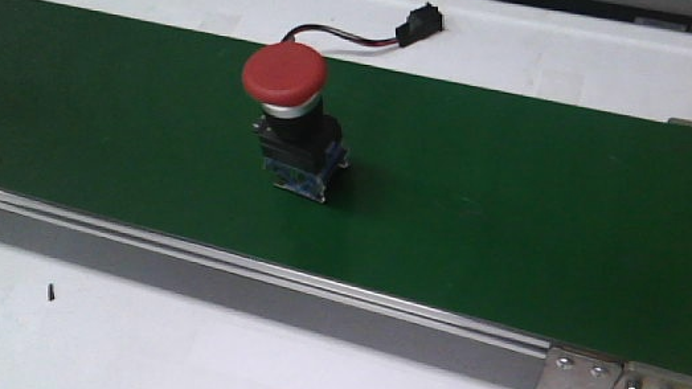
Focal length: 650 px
How wide is the red button from the gripper's point of view (inches)?
about 1.4 in
